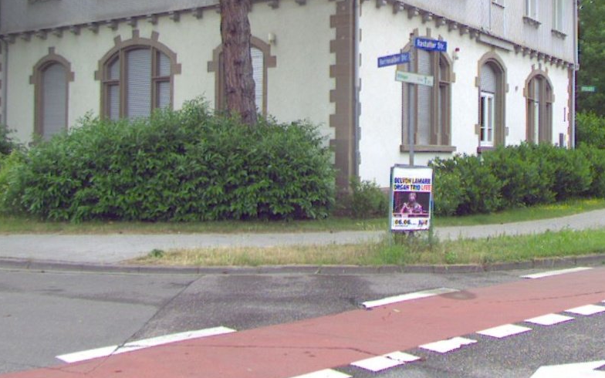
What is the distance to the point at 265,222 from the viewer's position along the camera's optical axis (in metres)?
13.7

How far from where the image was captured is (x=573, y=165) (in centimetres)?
2020

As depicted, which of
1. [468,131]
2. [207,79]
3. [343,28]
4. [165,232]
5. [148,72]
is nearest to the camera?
[165,232]

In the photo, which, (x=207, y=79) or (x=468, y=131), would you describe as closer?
(x=207, y=79)

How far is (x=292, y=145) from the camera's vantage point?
14108mm

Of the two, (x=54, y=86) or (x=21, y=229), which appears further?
(x=54, y=86)

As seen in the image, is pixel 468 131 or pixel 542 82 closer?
pixel 468 131

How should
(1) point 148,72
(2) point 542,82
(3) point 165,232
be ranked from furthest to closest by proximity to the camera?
(2) point 542,82, (1) point 148,72, (3) point 165,232

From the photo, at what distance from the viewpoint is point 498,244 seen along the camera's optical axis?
11475mm

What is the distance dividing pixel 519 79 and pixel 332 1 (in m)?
10.4

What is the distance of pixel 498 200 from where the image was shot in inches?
663

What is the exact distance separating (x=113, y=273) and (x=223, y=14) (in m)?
6.38

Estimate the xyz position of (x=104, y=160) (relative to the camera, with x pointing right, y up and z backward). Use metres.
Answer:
(-3.48, 0.48, -13.43)

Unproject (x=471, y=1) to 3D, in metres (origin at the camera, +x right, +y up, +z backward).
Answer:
(4.65, 5.00, -20.92)

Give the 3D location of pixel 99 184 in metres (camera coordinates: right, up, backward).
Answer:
(-3.55, 0.07, -13.40)

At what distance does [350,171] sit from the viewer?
16.3 metres

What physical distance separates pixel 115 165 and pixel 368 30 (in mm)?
6593

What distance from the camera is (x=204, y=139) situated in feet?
45.6

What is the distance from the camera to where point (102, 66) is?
20686mm

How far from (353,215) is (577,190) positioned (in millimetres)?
8492

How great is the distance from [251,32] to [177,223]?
20.0 ft

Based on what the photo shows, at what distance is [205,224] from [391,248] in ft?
13.4

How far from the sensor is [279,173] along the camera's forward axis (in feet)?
45.1
